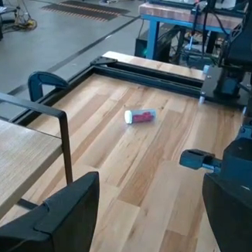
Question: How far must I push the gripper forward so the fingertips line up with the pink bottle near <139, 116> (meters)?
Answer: The pink bottle near <139, 116>: 0.42 m.

